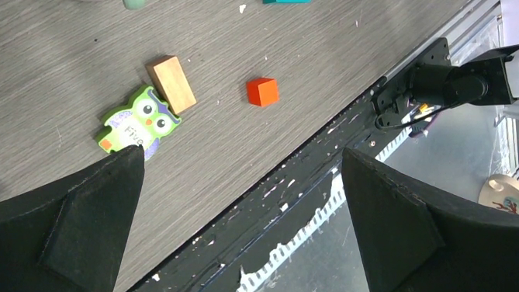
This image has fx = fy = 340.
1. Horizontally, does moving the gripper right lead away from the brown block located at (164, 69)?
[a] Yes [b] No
a
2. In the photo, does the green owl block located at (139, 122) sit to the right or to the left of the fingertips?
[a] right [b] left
b
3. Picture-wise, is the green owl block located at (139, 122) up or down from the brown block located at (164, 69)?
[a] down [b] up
a
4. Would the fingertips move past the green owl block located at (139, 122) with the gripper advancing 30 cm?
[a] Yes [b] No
a
